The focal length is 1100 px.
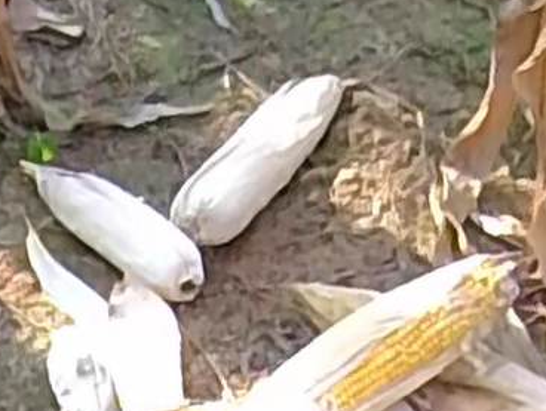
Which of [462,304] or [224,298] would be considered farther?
[224,298]

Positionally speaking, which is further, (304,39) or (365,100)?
(304,39)

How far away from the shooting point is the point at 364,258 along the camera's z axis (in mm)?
994

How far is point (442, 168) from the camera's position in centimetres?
105.7

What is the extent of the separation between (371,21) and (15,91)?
1.456 feet

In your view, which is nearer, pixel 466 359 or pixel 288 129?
pixel 466 359

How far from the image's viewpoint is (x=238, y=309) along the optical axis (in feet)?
3.194

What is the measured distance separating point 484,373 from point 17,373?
388 mm

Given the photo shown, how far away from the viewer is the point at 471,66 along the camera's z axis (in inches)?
50.54

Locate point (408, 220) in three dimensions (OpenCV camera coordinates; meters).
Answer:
(0.127, 0.014, 1.034)

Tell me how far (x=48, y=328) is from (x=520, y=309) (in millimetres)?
420

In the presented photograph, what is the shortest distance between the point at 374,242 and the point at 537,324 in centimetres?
16.2

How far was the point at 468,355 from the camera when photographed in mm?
840

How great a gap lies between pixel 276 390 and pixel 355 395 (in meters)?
0.069

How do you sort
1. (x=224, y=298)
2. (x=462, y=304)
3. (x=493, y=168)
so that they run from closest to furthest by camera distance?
(x=462, y=304), (x=224, y=298), (x=493, y=168)

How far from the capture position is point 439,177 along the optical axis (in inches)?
41.45

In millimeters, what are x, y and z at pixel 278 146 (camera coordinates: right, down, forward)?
(5, -56, 1048)

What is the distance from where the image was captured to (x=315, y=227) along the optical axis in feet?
3.403

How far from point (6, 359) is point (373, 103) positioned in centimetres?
45.3

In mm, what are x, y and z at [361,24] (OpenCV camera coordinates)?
(106, -218, 1350)

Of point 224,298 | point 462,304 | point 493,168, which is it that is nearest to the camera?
point 462,304

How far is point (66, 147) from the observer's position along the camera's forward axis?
1134 mm

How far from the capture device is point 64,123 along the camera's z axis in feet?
3.817
